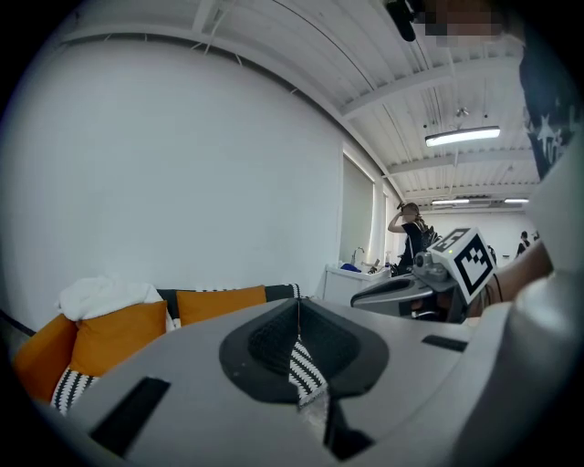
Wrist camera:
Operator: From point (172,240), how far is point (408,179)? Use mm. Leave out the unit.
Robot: 4722
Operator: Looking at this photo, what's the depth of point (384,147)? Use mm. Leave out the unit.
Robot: 2090
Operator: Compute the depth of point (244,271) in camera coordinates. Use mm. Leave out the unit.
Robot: 932
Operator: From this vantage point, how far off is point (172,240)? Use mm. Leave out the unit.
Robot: 658
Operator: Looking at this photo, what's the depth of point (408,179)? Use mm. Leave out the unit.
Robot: 2970
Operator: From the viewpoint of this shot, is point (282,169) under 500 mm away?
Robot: No.
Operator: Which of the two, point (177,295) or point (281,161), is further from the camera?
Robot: point (281,161)
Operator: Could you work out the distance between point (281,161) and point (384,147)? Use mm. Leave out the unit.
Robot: 2304
